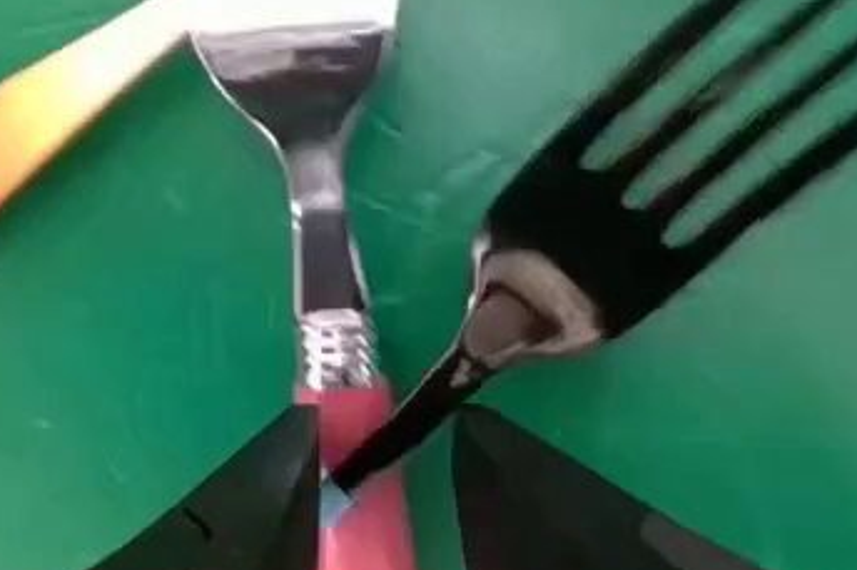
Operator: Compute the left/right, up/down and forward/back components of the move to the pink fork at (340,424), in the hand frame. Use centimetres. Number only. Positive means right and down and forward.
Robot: -0.7, 0.0, 0.4
